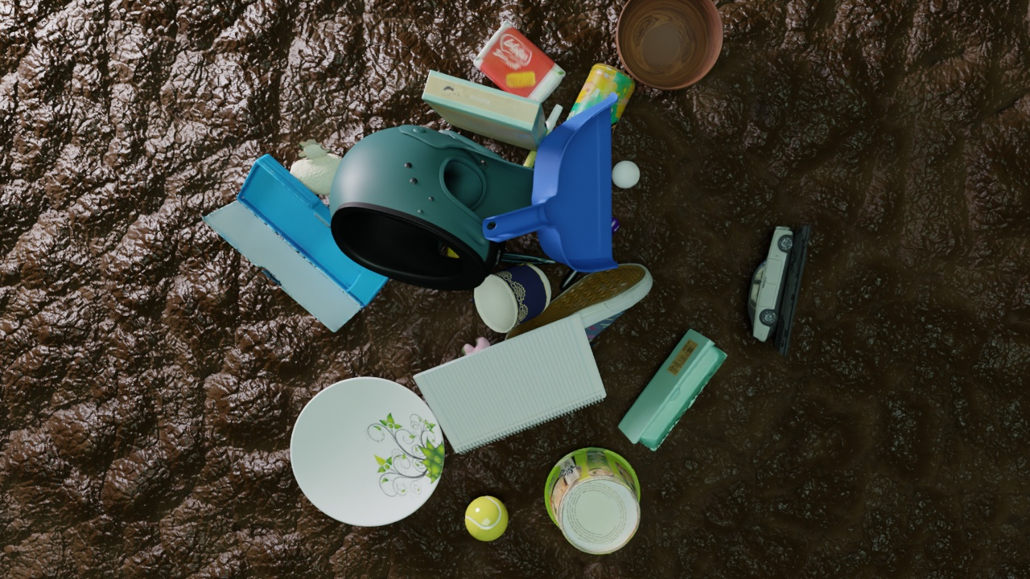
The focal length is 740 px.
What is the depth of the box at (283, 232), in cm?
103.2
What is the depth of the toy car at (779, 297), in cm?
108.1
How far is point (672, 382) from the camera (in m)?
1.04
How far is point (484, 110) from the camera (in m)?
0.96
